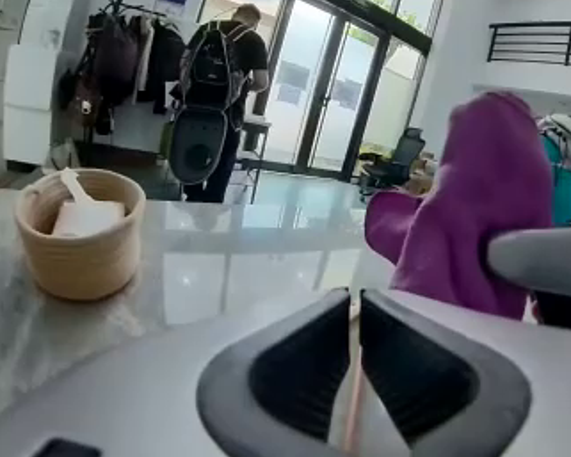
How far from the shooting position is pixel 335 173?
13.276ft

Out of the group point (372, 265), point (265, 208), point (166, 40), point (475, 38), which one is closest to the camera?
point (372, 265)

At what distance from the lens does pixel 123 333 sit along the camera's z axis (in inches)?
11.32

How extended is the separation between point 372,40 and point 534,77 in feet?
9.446

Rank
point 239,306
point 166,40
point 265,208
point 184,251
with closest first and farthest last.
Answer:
point 239,306, point 184,251, point 265,208, point 166,40

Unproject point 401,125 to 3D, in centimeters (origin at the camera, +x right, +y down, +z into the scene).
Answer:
(191.4, -169.4, 396.2)

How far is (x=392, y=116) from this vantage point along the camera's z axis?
3842 mm

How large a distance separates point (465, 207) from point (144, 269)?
1.325 feet

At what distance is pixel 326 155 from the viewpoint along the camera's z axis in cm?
386.9

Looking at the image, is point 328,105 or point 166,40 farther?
point 328,105

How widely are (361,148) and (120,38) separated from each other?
11.250ft

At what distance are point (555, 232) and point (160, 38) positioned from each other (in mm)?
2976

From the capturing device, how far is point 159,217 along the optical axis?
1.726 feet

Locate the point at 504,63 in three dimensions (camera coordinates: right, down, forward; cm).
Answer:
(382.3, -279.4, 309.6)

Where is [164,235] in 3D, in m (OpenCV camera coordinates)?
(-0.210, 0.018, 0.476)

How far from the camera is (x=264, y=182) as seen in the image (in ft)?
11.234

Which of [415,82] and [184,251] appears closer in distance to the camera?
[184,251]

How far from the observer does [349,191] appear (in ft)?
12.396

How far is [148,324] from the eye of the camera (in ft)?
1.012

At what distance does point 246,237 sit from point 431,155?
4.274 m

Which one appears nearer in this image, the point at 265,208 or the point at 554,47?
the point at 265,208

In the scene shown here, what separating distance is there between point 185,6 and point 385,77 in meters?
2.980

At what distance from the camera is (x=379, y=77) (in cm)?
348.2
